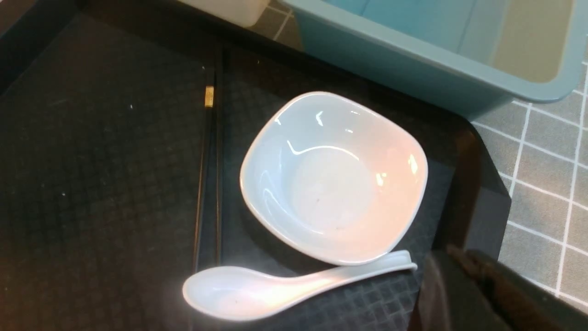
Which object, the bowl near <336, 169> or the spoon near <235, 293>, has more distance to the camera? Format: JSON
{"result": "bowl"}
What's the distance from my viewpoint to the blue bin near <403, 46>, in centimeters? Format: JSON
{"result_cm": 28.6}
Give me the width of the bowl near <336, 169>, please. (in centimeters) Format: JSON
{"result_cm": 12.9}
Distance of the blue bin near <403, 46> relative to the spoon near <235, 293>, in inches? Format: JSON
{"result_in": 7.9}
